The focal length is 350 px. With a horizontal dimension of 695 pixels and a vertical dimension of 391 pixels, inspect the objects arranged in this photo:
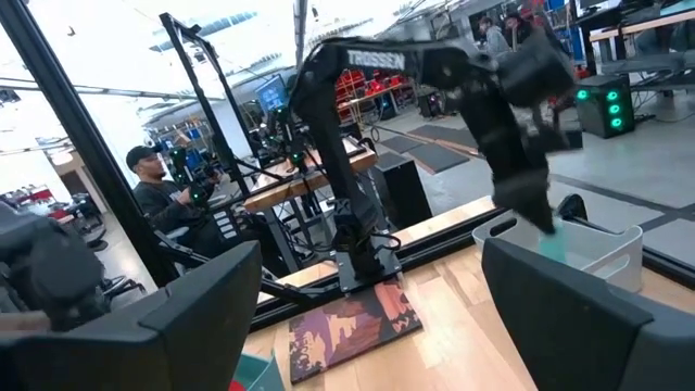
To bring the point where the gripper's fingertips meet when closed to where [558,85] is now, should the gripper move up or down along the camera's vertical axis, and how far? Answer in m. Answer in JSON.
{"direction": "up", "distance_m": 0.139}

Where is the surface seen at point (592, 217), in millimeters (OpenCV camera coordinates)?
(1478, 154, 2089)

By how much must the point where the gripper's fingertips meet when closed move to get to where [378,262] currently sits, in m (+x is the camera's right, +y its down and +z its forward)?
(0.053, 0.121, 0.589)

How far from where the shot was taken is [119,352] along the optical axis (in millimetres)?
47

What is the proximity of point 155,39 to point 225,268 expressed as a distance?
196.01 inches

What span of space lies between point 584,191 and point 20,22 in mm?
2851

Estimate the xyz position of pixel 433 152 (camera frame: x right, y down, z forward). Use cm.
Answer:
(111.9, -50.7, 449.1)

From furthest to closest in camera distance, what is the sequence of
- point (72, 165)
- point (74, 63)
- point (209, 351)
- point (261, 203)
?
point (72, 165)
point (74, 63)
point (261, 203)
point (209, 351)

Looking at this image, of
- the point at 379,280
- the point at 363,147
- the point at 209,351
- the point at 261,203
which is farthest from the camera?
the point at 363,147

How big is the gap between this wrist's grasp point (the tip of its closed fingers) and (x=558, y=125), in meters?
0.40

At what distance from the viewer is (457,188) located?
3.20 m

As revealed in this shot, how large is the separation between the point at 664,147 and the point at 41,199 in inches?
232.42

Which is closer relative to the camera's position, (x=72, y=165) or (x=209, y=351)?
(x=209, y=351)

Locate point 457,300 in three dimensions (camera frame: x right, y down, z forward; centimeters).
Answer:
(17.9, 17.4, 56.4)

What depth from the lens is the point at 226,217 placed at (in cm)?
199.5

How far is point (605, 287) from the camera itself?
0.07m

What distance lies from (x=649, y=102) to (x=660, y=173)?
1.59 meters

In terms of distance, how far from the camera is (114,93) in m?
4.04

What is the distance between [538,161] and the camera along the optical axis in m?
0.41

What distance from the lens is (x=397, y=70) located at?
49.6cm

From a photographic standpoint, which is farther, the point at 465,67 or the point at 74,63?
the point at 74,63

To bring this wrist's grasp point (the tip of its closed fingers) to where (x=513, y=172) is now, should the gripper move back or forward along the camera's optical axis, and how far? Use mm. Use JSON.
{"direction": "forward", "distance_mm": 313}

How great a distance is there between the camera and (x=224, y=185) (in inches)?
84.27

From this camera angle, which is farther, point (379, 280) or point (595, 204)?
point (595, 204)

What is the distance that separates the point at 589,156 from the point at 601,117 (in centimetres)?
50.8

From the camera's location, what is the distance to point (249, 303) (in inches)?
3.62

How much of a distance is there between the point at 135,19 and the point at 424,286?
4680 millimetres
